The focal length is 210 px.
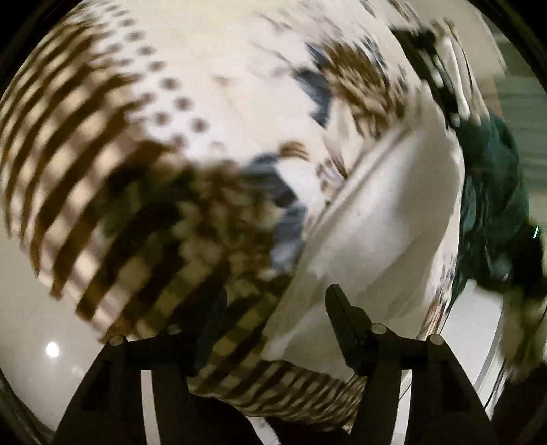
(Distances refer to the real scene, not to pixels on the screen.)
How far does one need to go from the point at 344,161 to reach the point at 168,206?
0.156 m

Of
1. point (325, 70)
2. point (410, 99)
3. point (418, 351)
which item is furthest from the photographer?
point (410, 99)

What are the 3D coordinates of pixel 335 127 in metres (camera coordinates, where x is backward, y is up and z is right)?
(-0.174, 0.100, 0.059)

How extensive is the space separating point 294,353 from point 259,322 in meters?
0.056

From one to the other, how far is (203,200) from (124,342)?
95 millimetres

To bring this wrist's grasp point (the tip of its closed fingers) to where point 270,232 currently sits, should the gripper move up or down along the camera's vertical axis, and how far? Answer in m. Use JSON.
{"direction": "up", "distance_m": 0.037}

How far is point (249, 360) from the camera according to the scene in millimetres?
162

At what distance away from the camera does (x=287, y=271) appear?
168 millimetres

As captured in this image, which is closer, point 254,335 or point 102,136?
point 102,136

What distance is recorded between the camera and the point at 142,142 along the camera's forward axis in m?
0.103

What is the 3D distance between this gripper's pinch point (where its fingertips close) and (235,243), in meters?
0.041

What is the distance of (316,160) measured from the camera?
0.167 m

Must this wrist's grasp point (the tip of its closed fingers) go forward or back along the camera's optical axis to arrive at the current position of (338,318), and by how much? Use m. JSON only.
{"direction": "back", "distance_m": 0.035}

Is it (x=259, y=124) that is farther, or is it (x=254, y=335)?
(x=254, y=335)

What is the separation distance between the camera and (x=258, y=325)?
162mm

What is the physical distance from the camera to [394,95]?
237 millimetres

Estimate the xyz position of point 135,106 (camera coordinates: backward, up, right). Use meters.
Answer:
(-0.094, 0.080, -0.086)

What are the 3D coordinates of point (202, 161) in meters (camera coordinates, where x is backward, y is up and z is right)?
(-0.124, 0.046, -0.044)

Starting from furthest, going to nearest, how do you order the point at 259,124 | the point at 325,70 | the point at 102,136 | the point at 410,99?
the point at 410,99, the point at 325,70, the point at 259,124, the point at 102,136

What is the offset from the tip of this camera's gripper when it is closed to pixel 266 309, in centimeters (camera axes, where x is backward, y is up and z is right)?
(-3.3, -2.5, -0.5)

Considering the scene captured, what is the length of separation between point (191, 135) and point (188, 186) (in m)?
0.033

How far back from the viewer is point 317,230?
0.176 meters

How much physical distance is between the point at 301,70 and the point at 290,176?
10.3cm

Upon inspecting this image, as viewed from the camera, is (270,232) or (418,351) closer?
(418,351)

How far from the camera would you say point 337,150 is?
0.178 meters

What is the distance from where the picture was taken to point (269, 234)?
15.6 centimetres

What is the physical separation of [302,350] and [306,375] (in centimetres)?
5.3
